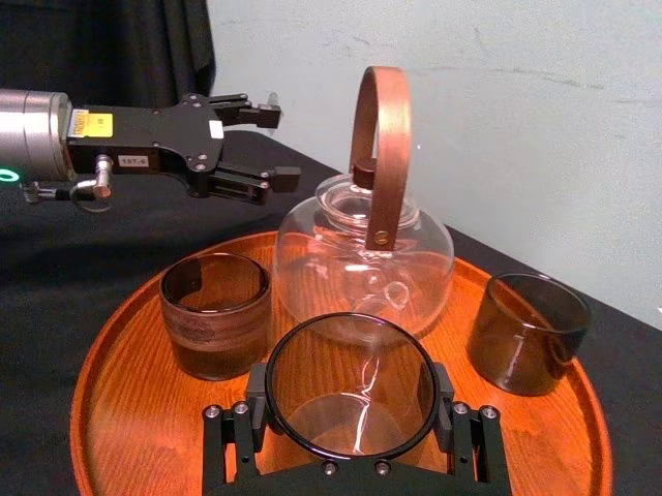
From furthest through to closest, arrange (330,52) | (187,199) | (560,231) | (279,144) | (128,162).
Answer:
(279,144), (330,52), (187,199), (560,231), (128,162)

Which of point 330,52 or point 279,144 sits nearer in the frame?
point 330,52

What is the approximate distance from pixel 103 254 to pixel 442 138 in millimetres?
389

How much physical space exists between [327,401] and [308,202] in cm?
17.0

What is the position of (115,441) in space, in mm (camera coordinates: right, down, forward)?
(-122, 105, 226)

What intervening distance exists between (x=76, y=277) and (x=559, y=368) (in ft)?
1.284

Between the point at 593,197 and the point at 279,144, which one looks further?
the point at 279,144

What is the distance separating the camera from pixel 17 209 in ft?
1.525

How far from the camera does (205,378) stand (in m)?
0.265

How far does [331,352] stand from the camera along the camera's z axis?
0.196 metres

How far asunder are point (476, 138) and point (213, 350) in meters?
0.357

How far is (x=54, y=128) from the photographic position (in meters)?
0.253

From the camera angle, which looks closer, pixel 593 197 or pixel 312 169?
pixel 593 197

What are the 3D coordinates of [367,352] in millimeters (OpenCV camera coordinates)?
(17, 47, 196)

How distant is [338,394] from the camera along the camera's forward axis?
0.671 ft

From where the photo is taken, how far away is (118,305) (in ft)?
1.090

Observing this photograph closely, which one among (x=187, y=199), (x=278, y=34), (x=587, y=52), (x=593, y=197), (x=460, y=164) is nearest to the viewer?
(x=587, y=52)

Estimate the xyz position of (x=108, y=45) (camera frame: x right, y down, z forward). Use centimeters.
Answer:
(-46.3, -43.0, 83.0)

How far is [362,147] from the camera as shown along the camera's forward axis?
34.2 centimetres

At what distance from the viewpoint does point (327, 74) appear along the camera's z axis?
60.8cm

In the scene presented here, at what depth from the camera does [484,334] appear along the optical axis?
0.276m

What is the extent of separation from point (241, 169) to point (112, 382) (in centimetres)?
16.3

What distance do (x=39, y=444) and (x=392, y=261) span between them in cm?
23.2
